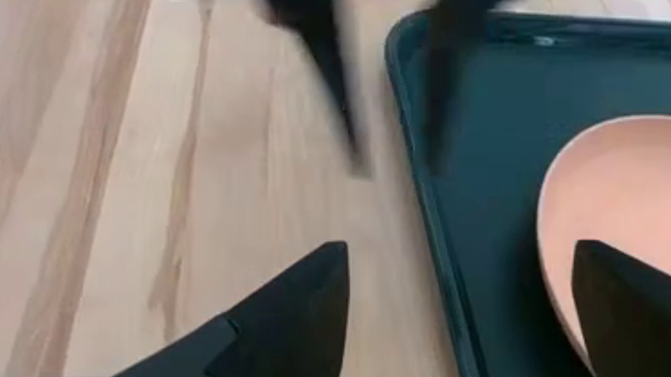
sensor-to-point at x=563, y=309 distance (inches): 11.7
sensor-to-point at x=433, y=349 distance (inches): 12.1
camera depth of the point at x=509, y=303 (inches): 12.9
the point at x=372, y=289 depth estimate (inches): 12.8
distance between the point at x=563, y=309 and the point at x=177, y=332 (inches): 7.7
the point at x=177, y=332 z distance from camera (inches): 11.9
